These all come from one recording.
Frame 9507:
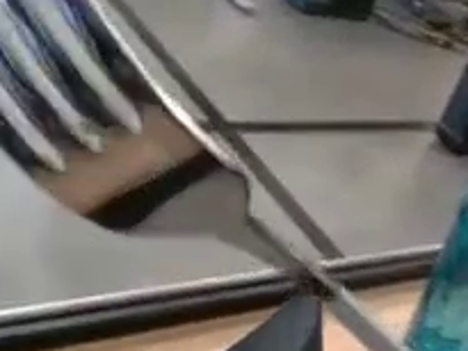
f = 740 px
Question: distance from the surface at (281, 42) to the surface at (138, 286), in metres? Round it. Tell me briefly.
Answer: ~2.0 m

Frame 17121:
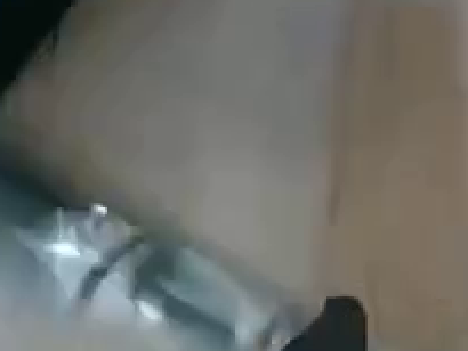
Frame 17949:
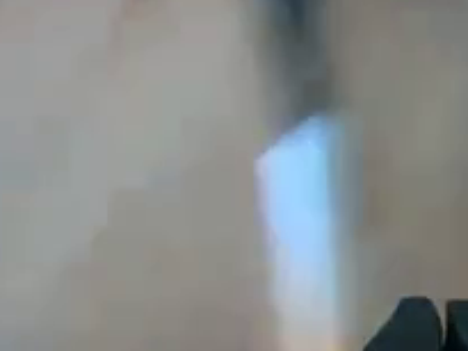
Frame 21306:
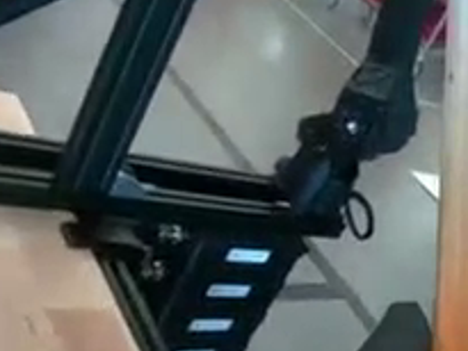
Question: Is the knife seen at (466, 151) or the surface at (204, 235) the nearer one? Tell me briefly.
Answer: The knife seen at (466, 151), by the look of it.

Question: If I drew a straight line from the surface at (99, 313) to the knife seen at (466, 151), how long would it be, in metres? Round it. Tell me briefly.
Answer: My estimate is 0.5 m.

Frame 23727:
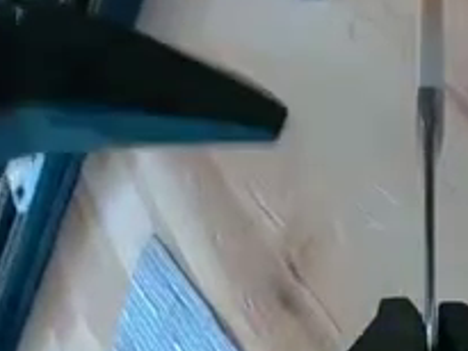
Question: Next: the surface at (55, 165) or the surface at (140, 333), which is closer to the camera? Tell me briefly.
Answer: It looks like the surface at (140, 333) is nearer.

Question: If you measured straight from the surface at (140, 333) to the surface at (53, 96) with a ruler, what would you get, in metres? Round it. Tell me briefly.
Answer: ~0.2 m

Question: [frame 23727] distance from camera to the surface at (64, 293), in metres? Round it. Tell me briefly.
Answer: The camera is 0.5 m from the surface at (64, 293).

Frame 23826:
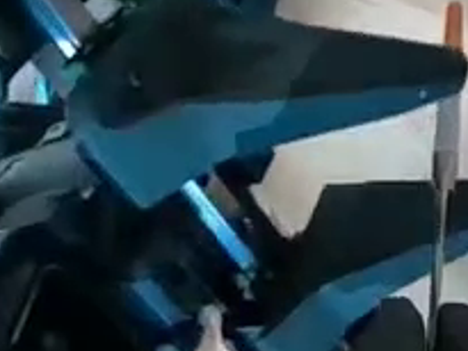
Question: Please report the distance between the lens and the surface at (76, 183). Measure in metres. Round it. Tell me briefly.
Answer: 0.2 m or so.

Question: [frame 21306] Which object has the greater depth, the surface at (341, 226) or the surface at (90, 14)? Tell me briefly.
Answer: The more distant is the surface at (90, 14).

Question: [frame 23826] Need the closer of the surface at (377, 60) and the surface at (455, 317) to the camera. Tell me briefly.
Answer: It looks like the surface at (455, 317) is nearer.

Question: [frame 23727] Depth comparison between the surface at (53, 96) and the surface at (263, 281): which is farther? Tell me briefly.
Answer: The surface at (263, 281) is the farther one.

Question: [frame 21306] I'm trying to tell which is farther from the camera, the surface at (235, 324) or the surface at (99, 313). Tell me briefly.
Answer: Probably the surface at (235, 324).

